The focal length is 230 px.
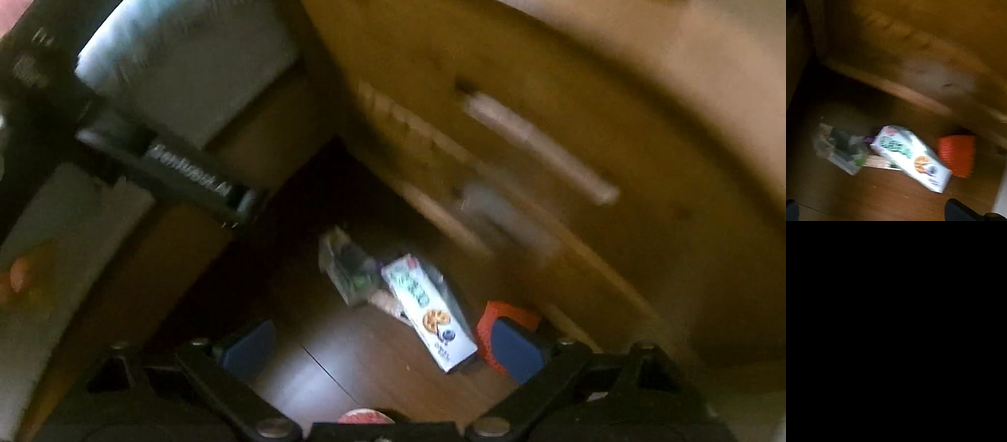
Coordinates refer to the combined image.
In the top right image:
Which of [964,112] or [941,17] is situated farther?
[964,112]

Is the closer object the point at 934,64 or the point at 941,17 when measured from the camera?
the point at 941,17

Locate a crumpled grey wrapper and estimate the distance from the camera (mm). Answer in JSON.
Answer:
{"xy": [841, 151], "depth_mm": 423}

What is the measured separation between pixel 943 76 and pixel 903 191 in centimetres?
29.6

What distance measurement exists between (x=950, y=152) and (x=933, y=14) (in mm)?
360

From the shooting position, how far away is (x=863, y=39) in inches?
10.52

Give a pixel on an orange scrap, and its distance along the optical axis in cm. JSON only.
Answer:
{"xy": [957, 155], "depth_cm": 48.9}

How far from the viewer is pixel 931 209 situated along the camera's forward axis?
1.595 ft

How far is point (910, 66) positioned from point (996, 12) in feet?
0.517

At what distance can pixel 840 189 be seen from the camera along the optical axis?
445mm

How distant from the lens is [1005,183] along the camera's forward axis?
0.540m

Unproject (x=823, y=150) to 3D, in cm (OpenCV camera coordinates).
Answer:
(-14.5, 7.8, 42.6)

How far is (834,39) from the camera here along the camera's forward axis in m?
0.283

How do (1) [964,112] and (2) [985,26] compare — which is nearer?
(2) [985,26]

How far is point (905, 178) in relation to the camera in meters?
0.482

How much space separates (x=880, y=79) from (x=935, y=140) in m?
0.217

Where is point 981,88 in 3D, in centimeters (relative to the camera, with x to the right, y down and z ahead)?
(10.9, -3.1, 27.6)

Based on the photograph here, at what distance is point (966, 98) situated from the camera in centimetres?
32.0

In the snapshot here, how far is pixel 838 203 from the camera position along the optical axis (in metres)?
0.440

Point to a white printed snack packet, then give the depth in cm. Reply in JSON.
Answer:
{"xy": [911, 162], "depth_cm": 43.0}
